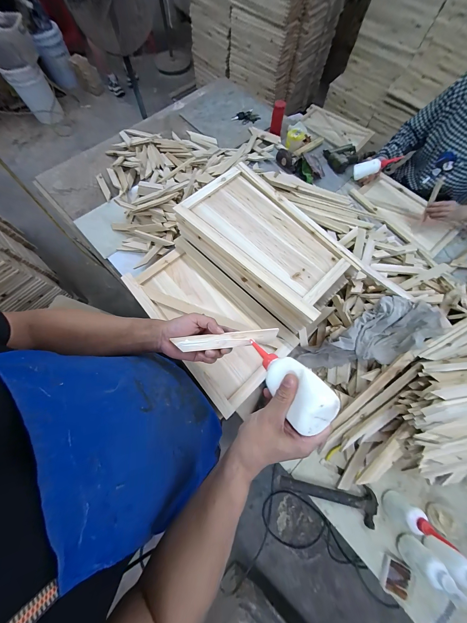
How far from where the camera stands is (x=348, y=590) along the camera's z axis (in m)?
1.022

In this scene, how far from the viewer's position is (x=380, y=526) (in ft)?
1.895

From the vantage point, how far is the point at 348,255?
0.525m

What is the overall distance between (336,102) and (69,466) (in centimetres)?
228.3

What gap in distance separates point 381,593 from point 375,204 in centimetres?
187.0

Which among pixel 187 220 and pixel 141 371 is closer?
pixel 141 371

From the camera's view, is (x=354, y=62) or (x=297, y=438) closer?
(x=297, y=438)

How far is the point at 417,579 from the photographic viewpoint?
54.4cm

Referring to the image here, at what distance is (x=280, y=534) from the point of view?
42.15 inches

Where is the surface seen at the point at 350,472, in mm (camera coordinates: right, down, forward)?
(344, 471, 606)

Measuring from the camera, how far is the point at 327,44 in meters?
1.458

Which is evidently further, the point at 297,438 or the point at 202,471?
the point at 202,471

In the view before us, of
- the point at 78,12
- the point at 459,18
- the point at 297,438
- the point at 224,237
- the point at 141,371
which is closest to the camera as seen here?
the point at 297,438

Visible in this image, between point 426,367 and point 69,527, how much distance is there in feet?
2.523

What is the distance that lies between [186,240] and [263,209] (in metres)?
0.236

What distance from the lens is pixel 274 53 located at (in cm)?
135.4

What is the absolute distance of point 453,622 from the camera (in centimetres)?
52.9

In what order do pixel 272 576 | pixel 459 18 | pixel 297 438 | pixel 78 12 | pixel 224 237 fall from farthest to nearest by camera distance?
1. pixel 78 12
2. pixel 459 18
3. pixel 272 576
4. pixel 224 237
5. pixel 297 438

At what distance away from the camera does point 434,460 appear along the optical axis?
0.536 metres

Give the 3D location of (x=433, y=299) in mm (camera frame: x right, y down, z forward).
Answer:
(580, -34, 600)

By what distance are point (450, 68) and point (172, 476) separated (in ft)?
7.792

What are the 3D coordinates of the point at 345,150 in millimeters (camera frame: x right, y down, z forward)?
(543, -778, 1003)

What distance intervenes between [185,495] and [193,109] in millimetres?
1580
